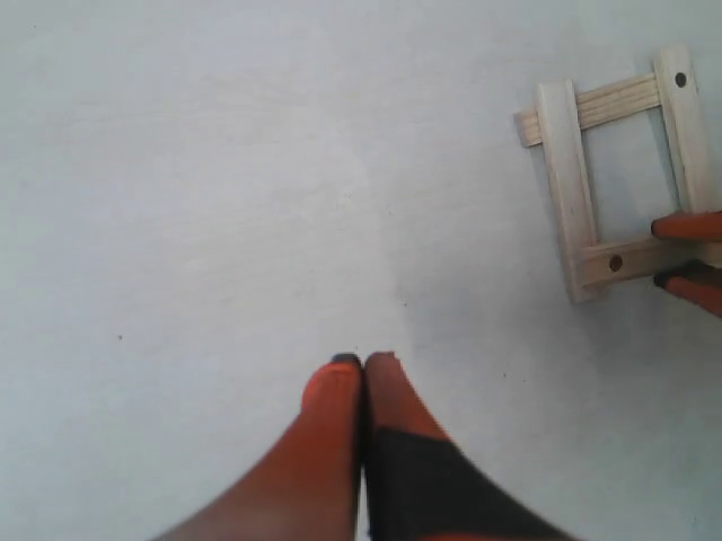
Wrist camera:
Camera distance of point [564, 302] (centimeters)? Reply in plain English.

Point [564, 302] sits 28.1 centimeters from the camera.

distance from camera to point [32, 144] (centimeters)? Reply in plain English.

Point [32, 144] has a depth from the camera of 22.7 centimeters.

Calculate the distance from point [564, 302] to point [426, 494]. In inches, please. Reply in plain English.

From point [564, 302] to point [426, 494] it is 9.2 inches.

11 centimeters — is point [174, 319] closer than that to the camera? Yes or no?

no

